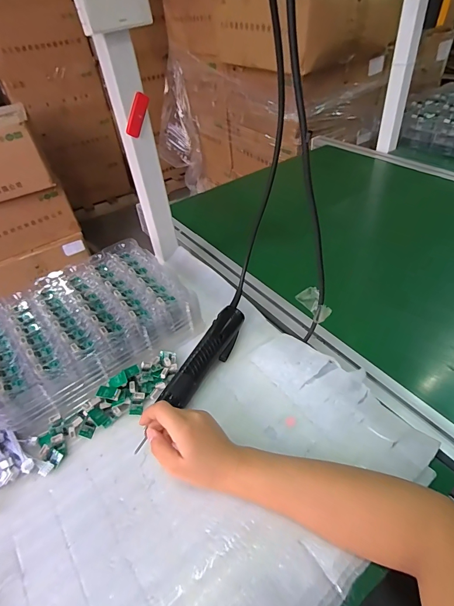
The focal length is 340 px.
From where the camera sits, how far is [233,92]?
190.2 cm

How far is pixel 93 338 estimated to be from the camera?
0.47 m

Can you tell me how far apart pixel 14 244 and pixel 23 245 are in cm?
4.0

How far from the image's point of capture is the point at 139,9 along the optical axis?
44.5 cm

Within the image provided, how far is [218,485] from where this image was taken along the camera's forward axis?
1.078 ft

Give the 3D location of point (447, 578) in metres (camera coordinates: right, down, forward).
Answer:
(0.156, 0.195, 0.235)

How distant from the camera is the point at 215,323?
506mm

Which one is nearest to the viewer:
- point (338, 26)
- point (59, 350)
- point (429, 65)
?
point (59, 350)

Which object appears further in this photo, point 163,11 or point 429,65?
point 163,11

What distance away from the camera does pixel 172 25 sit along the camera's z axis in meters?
2.08

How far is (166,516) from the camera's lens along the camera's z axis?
0.35m

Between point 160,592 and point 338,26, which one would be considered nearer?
point 160,592

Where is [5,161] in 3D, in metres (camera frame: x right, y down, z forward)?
(-0.992, -0.628, 1.582)

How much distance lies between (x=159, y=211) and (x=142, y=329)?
10.13 inches

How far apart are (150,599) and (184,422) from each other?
152mm

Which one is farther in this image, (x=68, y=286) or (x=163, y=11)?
(x=163, y=11)

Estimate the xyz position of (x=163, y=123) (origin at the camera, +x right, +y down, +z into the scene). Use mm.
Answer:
(-424, -1189, 2342)

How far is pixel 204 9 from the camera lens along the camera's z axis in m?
1.78

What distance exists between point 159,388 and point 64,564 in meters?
0.20

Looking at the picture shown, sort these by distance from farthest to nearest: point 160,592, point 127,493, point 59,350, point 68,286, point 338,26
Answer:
point 338,26 → point 68,286 → point 59,350 → point 127,493 → point 160,592

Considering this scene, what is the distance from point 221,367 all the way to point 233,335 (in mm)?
51

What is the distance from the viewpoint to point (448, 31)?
1738mm

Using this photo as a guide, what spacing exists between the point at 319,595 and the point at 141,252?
1.674 feet
